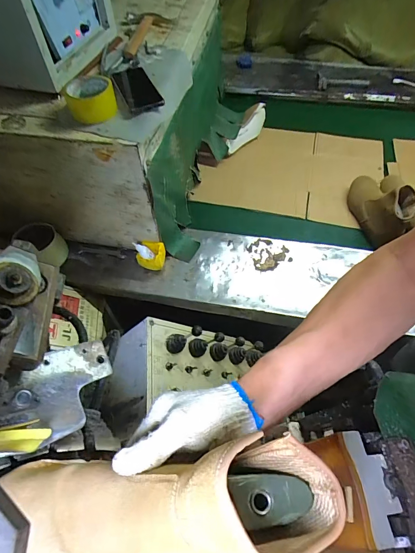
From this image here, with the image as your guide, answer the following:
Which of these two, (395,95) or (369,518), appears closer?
(369,518)

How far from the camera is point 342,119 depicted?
1.217m

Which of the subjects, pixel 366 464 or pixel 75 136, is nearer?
pixel 366 464

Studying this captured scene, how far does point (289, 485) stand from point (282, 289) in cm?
61.8

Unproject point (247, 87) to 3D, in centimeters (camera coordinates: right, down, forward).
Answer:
(15.9, -75.1, 132.6)

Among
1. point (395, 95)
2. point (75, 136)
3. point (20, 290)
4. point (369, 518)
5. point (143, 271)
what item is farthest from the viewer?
point (395, 95)

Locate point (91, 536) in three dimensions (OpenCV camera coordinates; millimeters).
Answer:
(-88, 196, 251)

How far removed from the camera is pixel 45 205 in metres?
0.825

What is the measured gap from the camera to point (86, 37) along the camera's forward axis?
0.823 meters

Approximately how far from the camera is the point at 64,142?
0.663 metres

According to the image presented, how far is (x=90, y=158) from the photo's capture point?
67.4cm

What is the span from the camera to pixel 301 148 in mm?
1153

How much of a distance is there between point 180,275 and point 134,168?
297mm

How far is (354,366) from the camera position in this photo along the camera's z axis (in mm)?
361

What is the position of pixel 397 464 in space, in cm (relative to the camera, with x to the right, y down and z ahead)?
(20.3, 20.0, 35.5)

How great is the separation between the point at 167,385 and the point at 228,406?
357 millimetres

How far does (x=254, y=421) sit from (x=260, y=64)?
4.684 feet

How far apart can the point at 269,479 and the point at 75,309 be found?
731 millimetres

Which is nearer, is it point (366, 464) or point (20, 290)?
point (20, 290)

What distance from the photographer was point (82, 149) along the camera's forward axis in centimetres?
66.3

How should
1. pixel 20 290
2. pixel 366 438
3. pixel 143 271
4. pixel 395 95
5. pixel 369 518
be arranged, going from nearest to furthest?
1. pixel 20 290
2. pixel 369 518
3. pixel 366 438
4. pixel 143 271
5. pixel 395 95

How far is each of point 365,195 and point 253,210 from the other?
34.3 centimetres

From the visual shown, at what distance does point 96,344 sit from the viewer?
388 mm
